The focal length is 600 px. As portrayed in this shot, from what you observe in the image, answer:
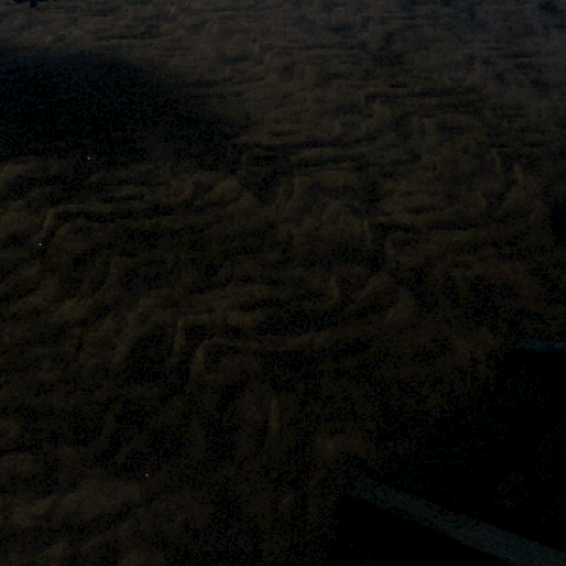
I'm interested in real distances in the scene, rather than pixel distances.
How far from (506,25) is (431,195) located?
3.68 metres

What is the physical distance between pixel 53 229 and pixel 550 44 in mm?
5263

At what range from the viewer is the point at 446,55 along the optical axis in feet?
20.0

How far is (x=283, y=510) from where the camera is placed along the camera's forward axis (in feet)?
7.56

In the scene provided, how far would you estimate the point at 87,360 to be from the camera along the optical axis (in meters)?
3.01

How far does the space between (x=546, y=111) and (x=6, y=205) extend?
13.9 ft

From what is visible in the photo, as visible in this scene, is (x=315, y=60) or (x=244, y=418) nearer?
(x=244, y=418)

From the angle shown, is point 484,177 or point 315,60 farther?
point 315,60

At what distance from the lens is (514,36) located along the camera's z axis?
6556mm

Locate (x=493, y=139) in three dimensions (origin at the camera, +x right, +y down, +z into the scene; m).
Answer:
(1.68, -1.10, 4.76)

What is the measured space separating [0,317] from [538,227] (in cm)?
323

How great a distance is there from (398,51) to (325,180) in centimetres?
257

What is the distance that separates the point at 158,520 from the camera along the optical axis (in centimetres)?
233

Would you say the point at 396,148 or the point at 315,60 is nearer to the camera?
the point at 396,148

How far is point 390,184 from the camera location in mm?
4198

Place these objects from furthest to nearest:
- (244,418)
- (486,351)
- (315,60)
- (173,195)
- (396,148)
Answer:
1. (315,60)
2. (396,148)
3. (173,195)
4. (486,351)
5. (244,418)

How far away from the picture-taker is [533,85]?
5570 millimetres

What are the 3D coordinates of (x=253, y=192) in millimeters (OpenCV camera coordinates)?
(-171, -583, 4207)

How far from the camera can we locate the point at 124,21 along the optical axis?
22.2 feet

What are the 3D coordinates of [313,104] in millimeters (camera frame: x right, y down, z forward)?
(292, -1452, 5237)

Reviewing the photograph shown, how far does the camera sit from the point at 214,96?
5372 mm

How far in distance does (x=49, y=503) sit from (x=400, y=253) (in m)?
2.30

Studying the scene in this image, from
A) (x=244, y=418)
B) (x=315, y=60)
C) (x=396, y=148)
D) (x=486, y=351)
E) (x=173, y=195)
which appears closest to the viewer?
(x=244, y=418)
